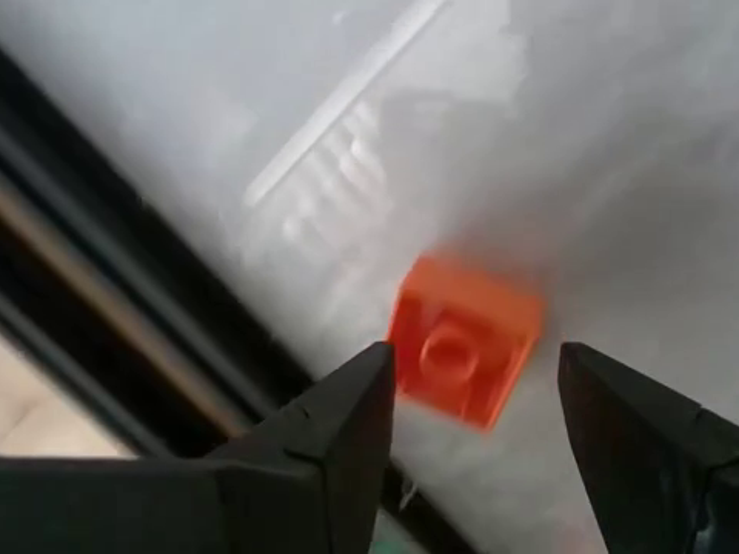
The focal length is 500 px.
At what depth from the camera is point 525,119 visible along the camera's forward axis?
111 mm

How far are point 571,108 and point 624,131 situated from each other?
1.2 cm

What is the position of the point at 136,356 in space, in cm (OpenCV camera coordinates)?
(-7.9, 2.7, 17.7)

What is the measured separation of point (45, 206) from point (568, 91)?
0.151 meters

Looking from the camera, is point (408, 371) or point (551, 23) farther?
point (408, 371)

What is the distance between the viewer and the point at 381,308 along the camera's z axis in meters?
0.146

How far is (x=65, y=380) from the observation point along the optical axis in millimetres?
183

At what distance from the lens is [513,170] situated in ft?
0.382

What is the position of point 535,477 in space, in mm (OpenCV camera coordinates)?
(53, 64, 154)

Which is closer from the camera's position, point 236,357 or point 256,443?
point 256,443

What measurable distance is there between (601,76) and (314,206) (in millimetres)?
78

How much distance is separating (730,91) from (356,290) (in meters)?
0.102

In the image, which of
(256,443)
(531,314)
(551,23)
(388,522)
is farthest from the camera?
(388,522)

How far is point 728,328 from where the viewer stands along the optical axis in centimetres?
11.4

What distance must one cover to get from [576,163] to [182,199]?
0.111 m

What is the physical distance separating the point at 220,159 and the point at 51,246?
0.066m

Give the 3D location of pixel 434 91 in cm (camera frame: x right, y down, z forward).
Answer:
(1.5, -4.3, 11.5)

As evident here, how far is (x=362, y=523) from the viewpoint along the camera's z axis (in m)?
0.083

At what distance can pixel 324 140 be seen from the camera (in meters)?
0.130

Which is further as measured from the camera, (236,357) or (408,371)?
(236,357)

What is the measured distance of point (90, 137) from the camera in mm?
156

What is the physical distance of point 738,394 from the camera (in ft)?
0.393

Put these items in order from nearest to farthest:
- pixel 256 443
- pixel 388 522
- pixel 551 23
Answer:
1. pixel 256 443
2. pixel 551 23
3. pixel 388 522
